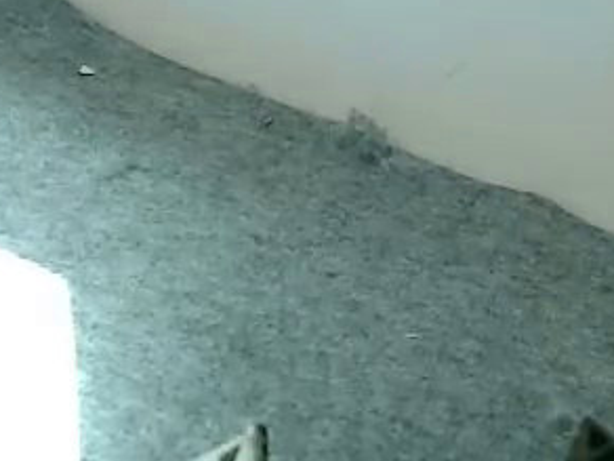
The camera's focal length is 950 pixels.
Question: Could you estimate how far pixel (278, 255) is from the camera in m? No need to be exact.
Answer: 0.42 m

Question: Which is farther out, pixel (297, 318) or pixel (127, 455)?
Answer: pixel (297, 318)

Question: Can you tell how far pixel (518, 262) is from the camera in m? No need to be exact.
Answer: 0.45 m

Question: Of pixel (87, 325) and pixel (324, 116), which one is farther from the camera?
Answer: pixel (324, 116)

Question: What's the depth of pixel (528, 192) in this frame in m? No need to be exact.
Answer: 0.51 m

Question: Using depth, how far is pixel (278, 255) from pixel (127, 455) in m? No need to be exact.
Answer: 0.14 m

